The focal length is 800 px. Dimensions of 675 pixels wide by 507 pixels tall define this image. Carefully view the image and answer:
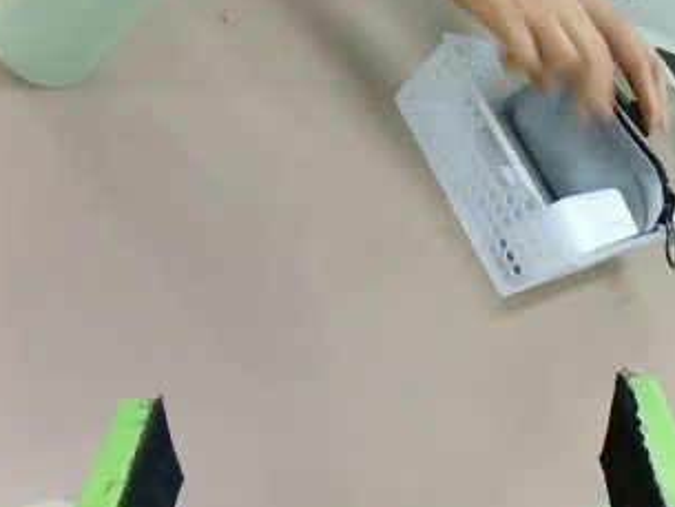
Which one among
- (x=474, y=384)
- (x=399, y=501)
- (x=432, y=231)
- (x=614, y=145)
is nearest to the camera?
(x=399, y=501)

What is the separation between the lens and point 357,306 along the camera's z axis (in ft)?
1.64

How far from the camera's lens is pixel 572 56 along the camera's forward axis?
0.55m

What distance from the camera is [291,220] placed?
50.0cm

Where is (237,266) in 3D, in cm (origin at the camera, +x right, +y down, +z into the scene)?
(-5.6, 0.8, 45.0)

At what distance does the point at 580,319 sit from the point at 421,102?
23.6 centimetres

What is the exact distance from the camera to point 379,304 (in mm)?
516

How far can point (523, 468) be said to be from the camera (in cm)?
52.9

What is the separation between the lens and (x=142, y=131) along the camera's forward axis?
17.71 inches

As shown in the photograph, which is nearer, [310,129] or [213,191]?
[213,191]

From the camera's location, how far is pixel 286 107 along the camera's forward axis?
552mm

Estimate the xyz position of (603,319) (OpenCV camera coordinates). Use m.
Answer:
(0.242, 0.064, 0.707)

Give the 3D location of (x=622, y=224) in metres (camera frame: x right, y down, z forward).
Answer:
(0.244, -0.021, 0.657)

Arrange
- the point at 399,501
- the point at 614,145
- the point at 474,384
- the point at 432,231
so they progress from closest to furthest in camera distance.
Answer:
the point at 399,501, the point at 474,384, the point at 432,231, the point at 614,145

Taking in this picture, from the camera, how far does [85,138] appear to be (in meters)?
0.42

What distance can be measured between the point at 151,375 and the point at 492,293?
0.31 m

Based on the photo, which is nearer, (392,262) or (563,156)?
(392,262)

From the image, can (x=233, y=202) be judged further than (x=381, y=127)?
No

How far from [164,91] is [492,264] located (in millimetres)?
286

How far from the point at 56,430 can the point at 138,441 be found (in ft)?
0.73

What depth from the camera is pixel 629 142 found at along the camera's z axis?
72.8 centimetres

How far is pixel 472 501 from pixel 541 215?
0.721 feet

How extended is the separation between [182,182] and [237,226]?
0.04 metres
